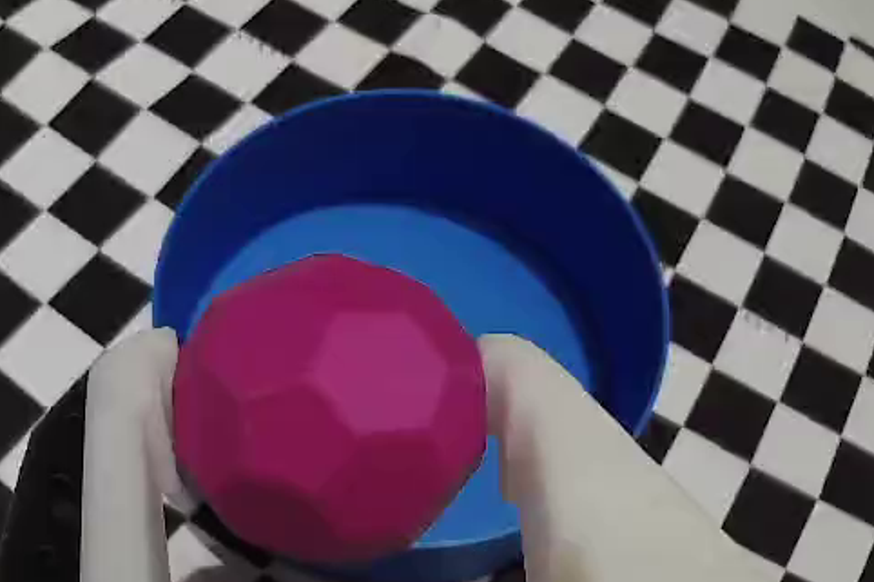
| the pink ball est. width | 1.4 in. |
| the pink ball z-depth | 4.0 in. |
